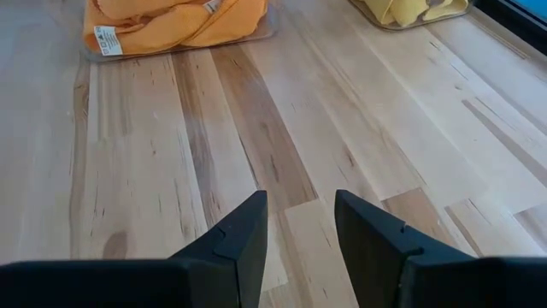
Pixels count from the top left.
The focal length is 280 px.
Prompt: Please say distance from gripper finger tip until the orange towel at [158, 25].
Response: Approximately 279 mm.

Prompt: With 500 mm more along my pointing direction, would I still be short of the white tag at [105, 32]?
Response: Nope

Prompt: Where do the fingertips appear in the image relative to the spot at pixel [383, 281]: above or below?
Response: The fingertips appear above the spot at pixel [383, 281] in the image.

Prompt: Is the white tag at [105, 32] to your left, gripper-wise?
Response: Yep

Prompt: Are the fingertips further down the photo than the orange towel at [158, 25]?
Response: Yep.

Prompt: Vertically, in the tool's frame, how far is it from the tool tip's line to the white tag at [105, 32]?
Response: Estimate: 74 mm up.

